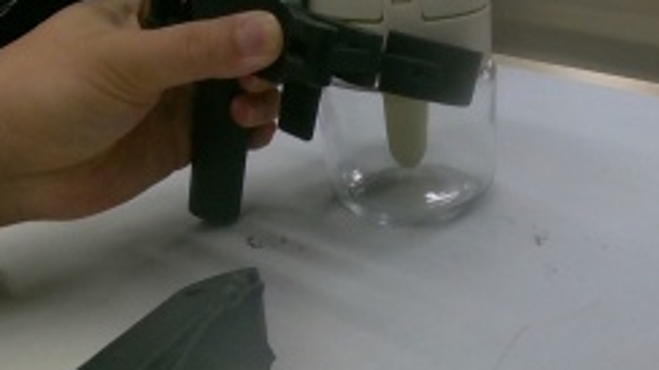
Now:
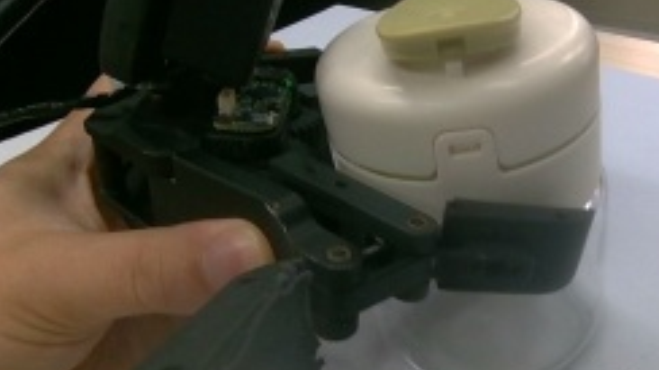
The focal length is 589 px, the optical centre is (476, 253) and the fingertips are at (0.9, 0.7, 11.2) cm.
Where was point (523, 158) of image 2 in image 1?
[438, 14]
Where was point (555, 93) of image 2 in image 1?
out of view
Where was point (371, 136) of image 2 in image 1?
out of view
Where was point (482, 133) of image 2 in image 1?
out of view
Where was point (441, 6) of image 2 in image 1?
out of view
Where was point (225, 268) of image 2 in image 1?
[252, 37]
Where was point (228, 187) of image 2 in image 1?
out of view
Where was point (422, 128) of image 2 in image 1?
out of view
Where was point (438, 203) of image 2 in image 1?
[384, 33]
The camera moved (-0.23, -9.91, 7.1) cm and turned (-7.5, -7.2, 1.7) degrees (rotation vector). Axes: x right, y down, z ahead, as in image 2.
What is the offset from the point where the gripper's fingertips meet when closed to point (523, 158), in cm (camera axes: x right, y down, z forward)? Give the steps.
Match in image 1: (438, 14)
Lens distortion: small
With the camera's turn undone = (438, 14) rotated by (7.5, 7.2, -1.7) degrees = (503, -81)
Disparity in y = -81 − 158 = -239 px
Pixels from centre = -81 − 253 = -334 px
Depth = (focal length × move down − pixels from centre × move ahead) ÷ disparity = (589 × (-9.91) − (-334) × 7.1) ÷ (-239) = (-5836.99 − (-2371.4)) ÷ (-239) = -3465.59 ÷ (-239) = 14.5 cm
Right of the camera = (x − centre x) × depth ÷ focal length = (523 − 476) × 14.5 ÷ 589 = 1.2 cm
Down from the camera = (y − centre y) × depth ÷ focal length = (158 − 253) × 14.5 ÷ 589 = -2.3 cm
Offset = (right, down, depth) − fingertips = (1.2, -2.3, 14.5) − (0.9, 0.7, 11.2) = (0.3, -3.0, 3.3) cm
Is that point where the fingertips would close? no
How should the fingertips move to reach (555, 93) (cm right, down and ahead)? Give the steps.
Match in image 1: out of view, so can't triangulate
Estimated depth ≈ 14.1 cm
Right of the camera = (x − centre x) × depth ÷ focal length = (555 − 476) × 14.1 ÷ 589 = 1.9 cm
Down from the camera = (y − centre y) × depth ÷ focal length = (93 − 253) × 14.1 ÷ 589 = -3.8 cm
Offset = (right, down, depth) − fingertips = (1.9, -3.8, 14.1) − (0.9, 0.7, 11.2) = (1.0, -4.5, 2.9) cm
Is that point where the fingertips would close? no
